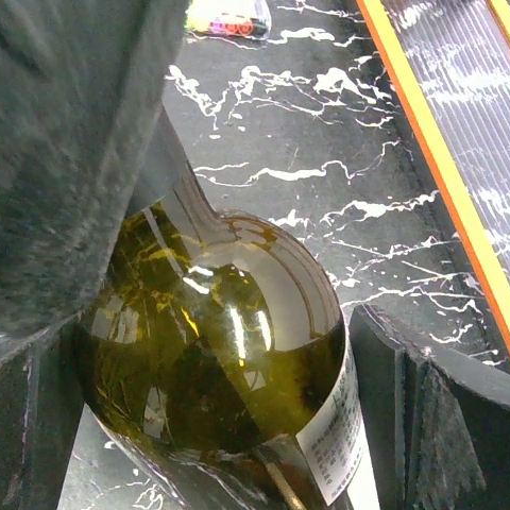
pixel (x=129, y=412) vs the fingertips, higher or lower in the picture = Lower.
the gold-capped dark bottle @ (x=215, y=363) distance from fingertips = 0.047 m.
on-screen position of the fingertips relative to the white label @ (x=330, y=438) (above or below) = Above.
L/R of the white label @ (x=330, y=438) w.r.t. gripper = Right.
